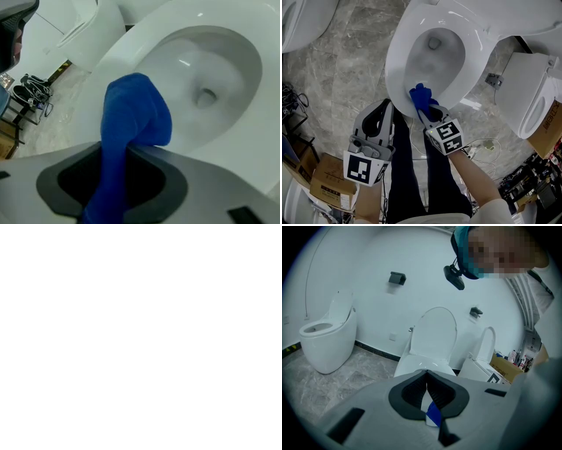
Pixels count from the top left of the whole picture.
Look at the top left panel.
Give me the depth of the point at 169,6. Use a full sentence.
The depth of the point at 169,6 is 21.6 centimetres.

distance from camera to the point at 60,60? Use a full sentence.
Measured from the camera, the point at 60,60 is 116.1 centimetres away.

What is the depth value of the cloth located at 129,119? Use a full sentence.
The camera is separated from the cloth located at 129,119 by 10.5 centimetres.

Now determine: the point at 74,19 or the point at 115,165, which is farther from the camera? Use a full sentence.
Between the point at 74,19 and the point at 115,165, the object deeper in the scene is the point at 74,19.

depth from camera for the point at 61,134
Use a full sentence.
Along the camera's viewing axis, the point at 61,134 is 75.8 centimetres out.

